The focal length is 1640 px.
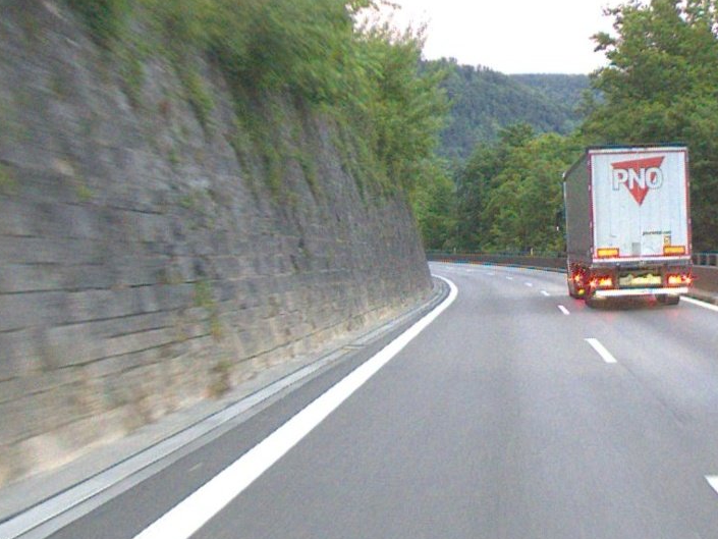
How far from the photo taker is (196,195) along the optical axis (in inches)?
797

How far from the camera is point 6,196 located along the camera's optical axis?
509 inches

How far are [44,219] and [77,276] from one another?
654 millimetres

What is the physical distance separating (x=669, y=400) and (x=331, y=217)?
19.1m

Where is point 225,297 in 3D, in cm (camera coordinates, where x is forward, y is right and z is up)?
(2056, -161, -32)

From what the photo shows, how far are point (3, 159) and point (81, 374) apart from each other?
1770mm

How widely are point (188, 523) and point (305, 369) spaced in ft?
44.3

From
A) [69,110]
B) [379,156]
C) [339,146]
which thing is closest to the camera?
[69,110]

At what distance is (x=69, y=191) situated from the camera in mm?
14751

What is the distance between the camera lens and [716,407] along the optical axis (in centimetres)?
1614

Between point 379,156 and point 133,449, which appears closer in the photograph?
point 133,449

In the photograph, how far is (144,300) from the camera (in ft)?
53.7

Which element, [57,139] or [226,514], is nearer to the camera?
[226,514]

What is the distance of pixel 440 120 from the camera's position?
62.7 metres

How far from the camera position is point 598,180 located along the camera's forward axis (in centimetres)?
4019

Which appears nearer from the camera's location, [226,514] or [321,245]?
[226,514]

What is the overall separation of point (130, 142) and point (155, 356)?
281 centimetres

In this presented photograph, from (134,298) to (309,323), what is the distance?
37.8ft

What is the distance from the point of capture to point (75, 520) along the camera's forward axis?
32.7 ft

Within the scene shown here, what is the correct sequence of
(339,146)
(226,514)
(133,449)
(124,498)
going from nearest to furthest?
(226,514), (124,498), (133,449), (339,146)

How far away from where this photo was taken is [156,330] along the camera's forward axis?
16.4m

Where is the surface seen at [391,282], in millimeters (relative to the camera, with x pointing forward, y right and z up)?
(46739, 941, -350)

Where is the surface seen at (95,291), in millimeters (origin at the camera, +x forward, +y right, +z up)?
(14640, -2265, -187)
